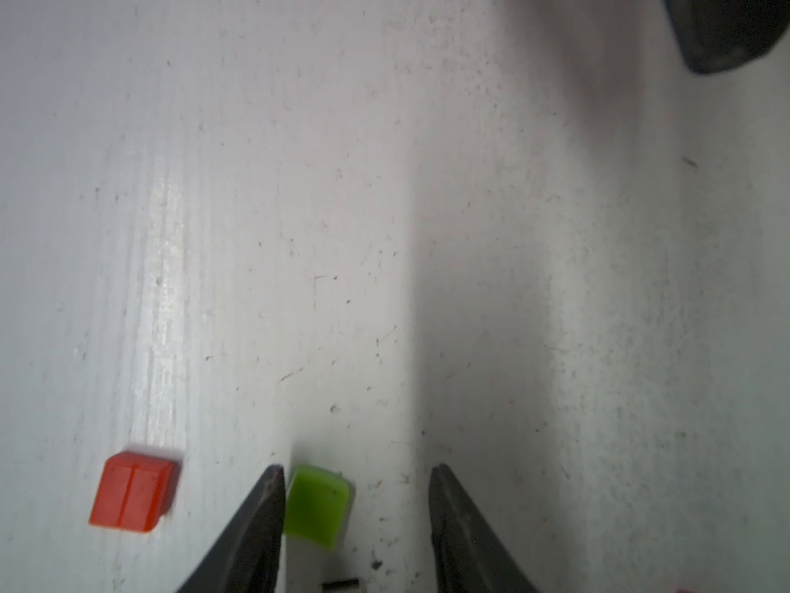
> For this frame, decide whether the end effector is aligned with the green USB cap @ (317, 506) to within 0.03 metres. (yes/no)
yes
